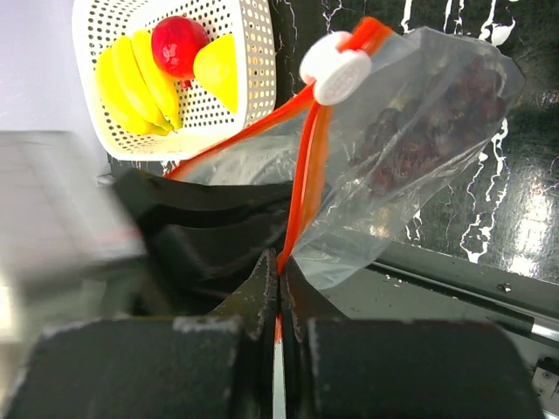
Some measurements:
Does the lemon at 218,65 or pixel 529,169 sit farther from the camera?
The lemon at 218,65
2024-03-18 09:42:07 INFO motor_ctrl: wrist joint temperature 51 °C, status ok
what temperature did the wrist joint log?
51 °C
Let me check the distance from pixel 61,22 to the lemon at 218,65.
Approx. 50.9 cm
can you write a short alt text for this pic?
a gripper holds the orange edge of a clear slider bag near a white basket of fruit.
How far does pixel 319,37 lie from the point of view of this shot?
Approx. 36.5 cm
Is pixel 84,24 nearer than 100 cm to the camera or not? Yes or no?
Yes
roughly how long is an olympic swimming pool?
50 metres
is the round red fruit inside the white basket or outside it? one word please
inside
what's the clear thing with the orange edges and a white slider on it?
a plastic zip bag
